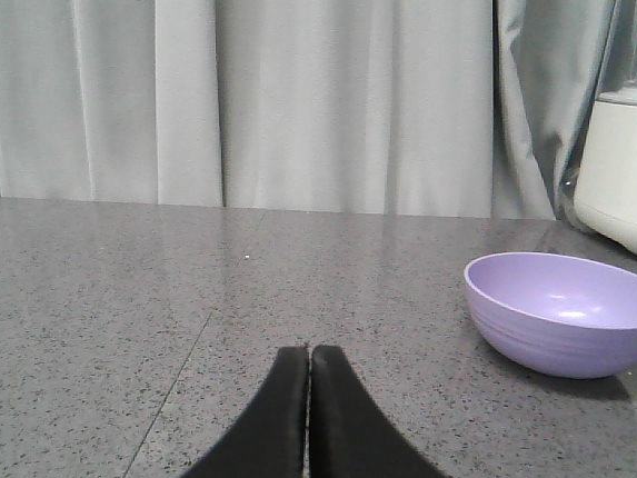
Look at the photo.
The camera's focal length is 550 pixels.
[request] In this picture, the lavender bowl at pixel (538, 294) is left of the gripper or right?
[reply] For the lavender bowl at pixel (538, 294), it's right.
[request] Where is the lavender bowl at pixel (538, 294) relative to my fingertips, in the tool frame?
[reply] Go 187 mm to the right, 122 mm down and 300 mm forward.
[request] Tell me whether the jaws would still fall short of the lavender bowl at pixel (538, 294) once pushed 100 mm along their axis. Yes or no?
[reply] yes
